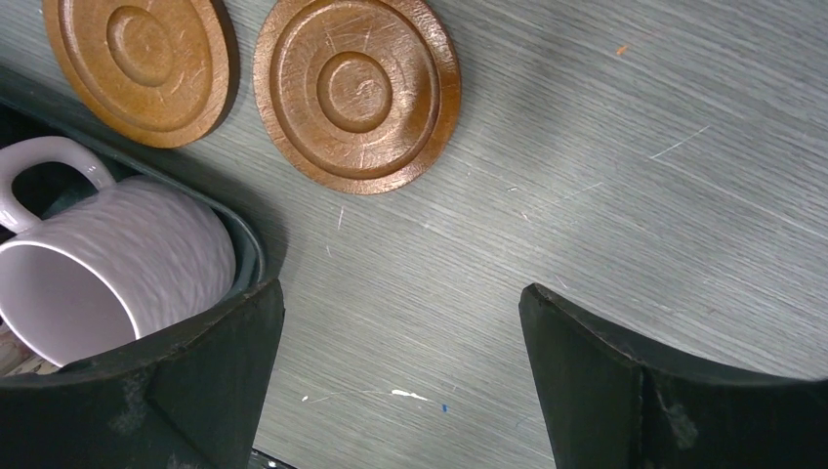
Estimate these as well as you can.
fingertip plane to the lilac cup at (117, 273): 4cm
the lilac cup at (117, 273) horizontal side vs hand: Left
